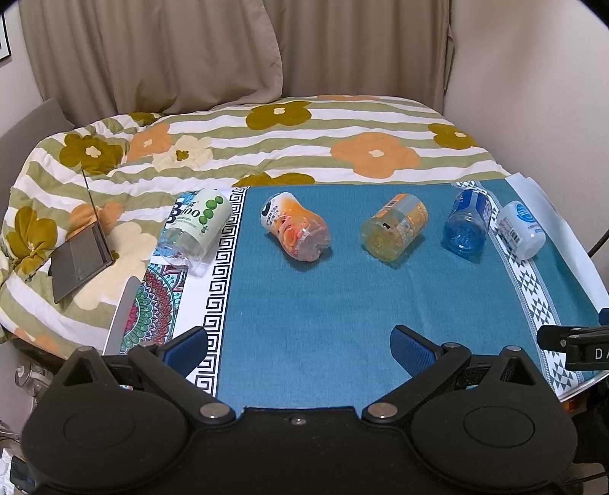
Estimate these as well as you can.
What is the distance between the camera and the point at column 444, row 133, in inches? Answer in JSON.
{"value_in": 37.2}
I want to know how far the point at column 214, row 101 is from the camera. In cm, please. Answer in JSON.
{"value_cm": 126.1}
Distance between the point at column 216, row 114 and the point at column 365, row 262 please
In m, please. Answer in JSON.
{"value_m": 1.079}
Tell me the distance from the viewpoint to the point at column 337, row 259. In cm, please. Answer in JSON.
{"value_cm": 36.8}
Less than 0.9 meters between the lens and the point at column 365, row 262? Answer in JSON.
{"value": true}
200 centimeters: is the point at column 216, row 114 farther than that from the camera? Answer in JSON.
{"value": false}
